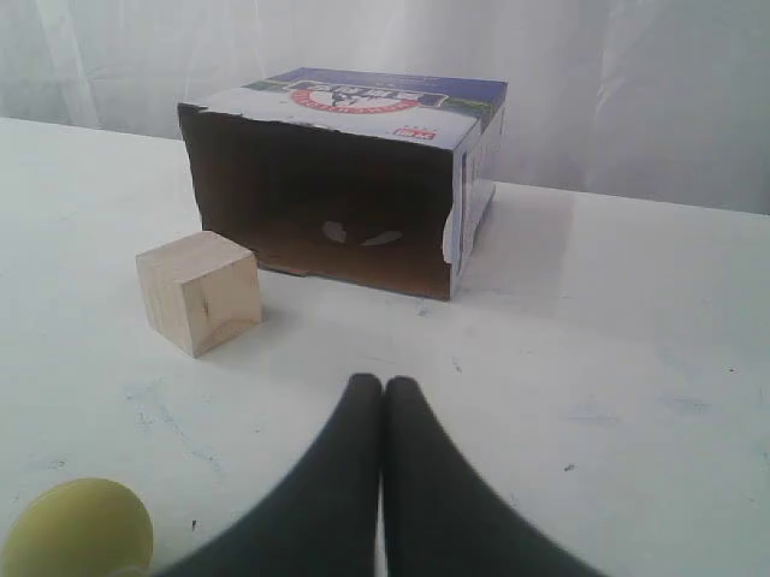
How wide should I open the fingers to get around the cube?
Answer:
3.6 in
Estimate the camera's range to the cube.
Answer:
16.0 in
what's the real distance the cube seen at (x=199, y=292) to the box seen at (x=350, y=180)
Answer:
12.7 in
